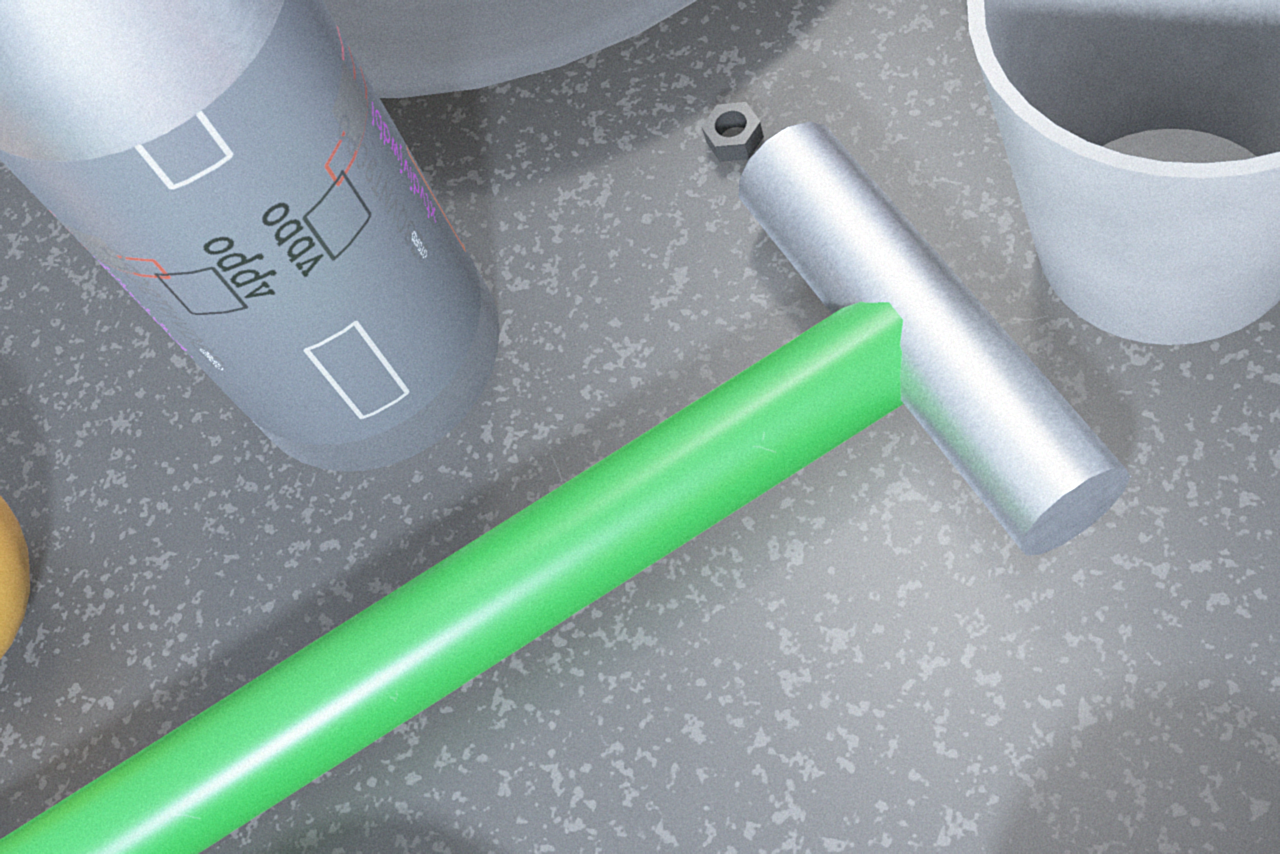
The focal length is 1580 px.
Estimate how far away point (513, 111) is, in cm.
41.9
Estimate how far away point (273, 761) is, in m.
0.327
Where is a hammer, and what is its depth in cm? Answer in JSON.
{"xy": [639, 510], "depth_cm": 33.2}
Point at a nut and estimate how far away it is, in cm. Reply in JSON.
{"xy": [730, 120], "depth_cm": 39.8}
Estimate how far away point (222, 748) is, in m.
0.326
